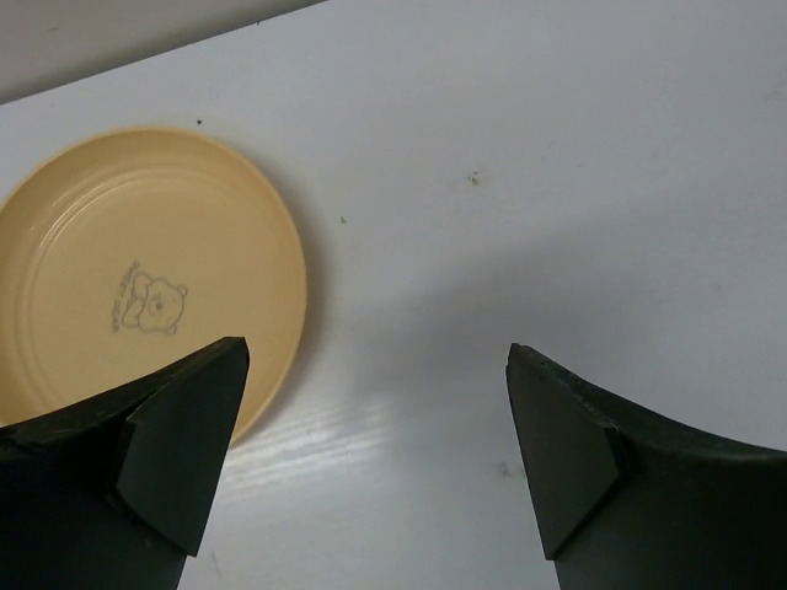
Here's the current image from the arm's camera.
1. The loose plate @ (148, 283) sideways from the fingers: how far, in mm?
144 left
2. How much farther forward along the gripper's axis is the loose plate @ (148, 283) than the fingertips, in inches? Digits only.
4.3
